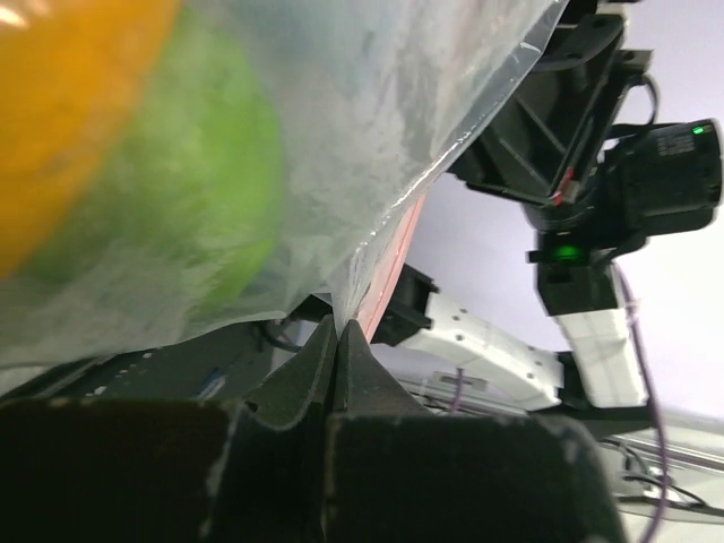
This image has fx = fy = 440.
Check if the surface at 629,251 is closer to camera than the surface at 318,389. No.
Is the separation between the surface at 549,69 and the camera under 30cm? Yes.
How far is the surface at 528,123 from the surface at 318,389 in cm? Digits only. 17.5
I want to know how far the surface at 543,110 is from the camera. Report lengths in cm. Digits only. 21.5
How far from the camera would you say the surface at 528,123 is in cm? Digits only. 20.7
